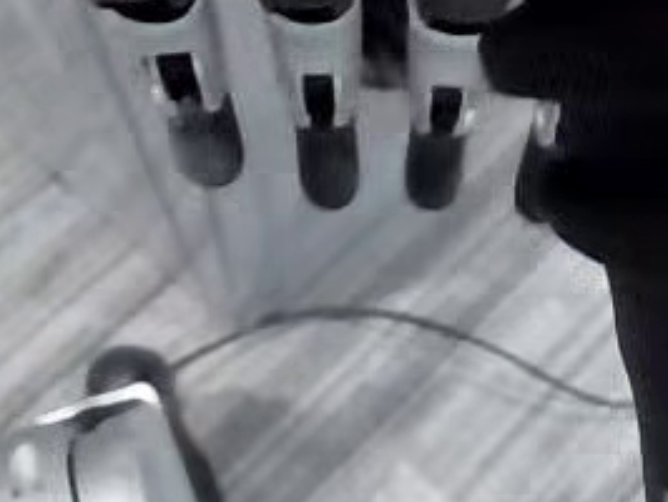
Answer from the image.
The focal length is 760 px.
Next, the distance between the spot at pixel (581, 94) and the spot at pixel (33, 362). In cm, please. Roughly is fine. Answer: 62
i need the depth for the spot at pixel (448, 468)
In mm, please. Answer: 620
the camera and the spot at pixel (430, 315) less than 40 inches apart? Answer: Yep.
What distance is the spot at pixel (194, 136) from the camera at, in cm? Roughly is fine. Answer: 18
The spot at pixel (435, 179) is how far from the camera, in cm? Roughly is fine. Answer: 20
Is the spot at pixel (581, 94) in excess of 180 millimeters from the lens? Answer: Nope.
